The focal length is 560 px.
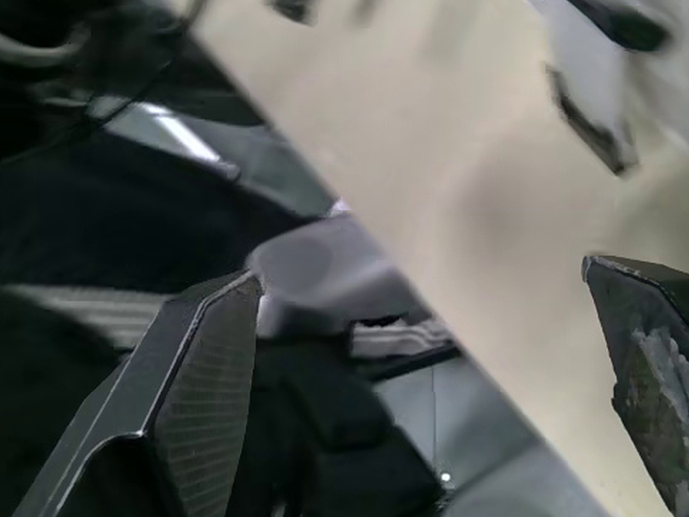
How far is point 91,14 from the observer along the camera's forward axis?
26.6 cm

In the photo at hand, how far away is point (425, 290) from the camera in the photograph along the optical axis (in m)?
0.18

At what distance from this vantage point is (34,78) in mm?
283

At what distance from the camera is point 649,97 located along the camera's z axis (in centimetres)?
13.2

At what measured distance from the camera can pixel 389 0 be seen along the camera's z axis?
0.21m

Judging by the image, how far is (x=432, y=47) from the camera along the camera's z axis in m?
0.20

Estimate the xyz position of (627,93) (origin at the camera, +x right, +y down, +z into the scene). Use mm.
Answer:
(74, -43, 137)

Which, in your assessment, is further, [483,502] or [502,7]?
[483,502]

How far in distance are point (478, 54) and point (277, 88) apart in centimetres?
10.6

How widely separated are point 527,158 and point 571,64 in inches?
1.18

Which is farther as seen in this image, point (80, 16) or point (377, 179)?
point (80, 16)

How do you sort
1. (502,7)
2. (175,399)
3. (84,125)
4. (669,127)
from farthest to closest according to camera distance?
(84,125)
(502,7)
(669,127)
(175,399)

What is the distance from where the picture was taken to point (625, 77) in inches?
5.32

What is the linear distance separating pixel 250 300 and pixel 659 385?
0.07 metres

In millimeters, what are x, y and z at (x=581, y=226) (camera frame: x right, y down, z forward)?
(66, -9, 149)

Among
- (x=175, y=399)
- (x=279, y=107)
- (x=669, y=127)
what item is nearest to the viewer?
(x=175, y=399)

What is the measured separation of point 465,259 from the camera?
0.578 ft

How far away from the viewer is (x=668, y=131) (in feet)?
0.43

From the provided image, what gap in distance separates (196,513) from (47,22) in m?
0.26

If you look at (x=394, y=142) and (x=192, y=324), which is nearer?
(x=192, y=324)

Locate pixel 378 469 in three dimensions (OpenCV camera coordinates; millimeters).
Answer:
(19, 117, 310)

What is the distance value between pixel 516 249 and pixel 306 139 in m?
0.11

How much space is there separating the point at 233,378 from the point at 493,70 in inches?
5.44
